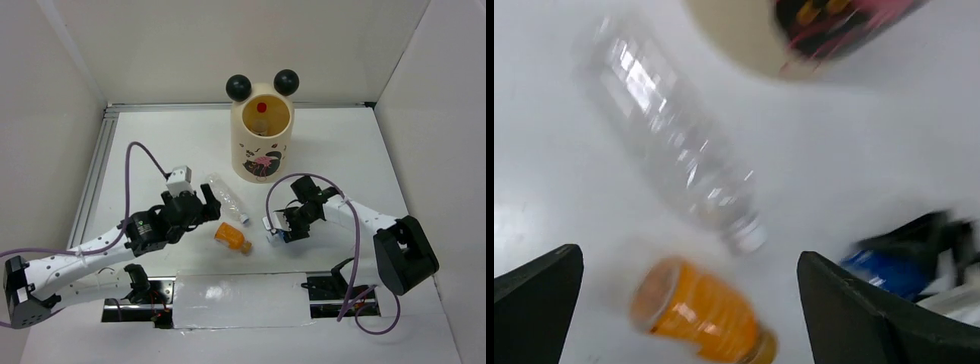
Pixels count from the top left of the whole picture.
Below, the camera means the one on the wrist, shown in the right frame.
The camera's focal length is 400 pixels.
### Teleop here, how wide is the orange bottle at pixel column 701, row 312 so I can set the jaws?
A) 53 millimetres
B) 92 millimetres
C) 159 millimetres
D) 30 millimetres
A) 53 millimetres

### How long is the orange bottle at pixel column 701, row 312, as best you can tell?
A) 51 millimetres
B) 32 millimetres
C) 79 millimetres
D) 125 millimetres
D) 125 millimetres

